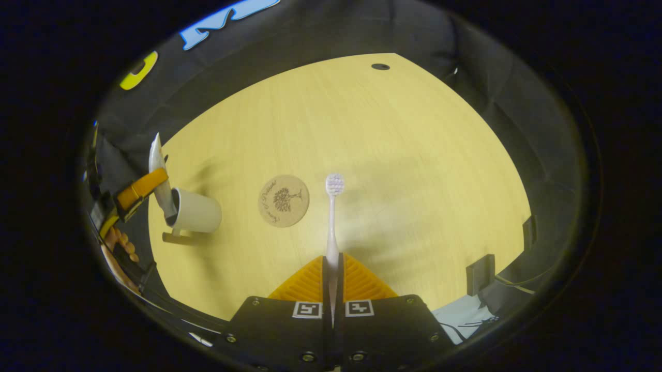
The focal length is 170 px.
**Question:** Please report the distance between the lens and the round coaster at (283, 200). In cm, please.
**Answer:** 27.8 centimeters.

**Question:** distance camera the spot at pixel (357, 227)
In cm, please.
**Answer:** 24.1 centimeters.

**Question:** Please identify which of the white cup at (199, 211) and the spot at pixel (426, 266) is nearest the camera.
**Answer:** The spot at pixel (426, 266).

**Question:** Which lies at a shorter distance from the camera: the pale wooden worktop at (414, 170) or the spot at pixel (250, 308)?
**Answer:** The spot at pixel (250, 308).

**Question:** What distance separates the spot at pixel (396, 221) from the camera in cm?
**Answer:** 22.9 centimeters.

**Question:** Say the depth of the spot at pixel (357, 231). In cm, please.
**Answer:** 23.9 centimeters.

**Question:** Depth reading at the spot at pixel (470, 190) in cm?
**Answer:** 20.5 centimeters.

